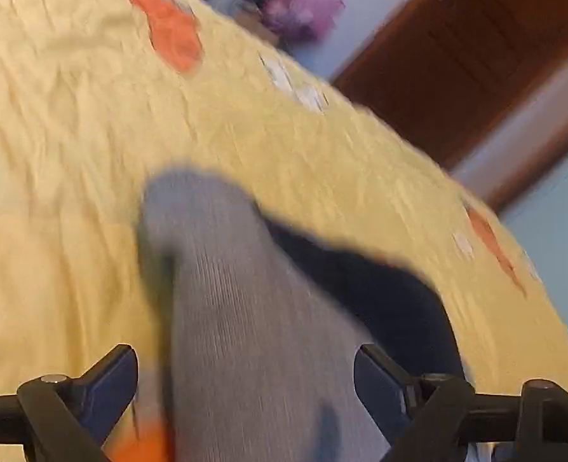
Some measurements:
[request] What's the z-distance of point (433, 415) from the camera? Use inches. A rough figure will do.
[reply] The camera is separated from point (433, 415) by 3 in.
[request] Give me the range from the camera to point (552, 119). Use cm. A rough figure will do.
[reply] The range from the camera to point (552, 119) is 225 cm.
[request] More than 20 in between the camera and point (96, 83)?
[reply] No
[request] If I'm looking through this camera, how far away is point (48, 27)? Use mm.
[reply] Seen from the camera, point (48, 27) lies at a depth of 289 mm.
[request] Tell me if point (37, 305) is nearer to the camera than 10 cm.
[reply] No
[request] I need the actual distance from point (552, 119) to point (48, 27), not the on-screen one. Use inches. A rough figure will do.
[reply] Straight-line distance, point (552, 119) to point (48, 27): 102 in.
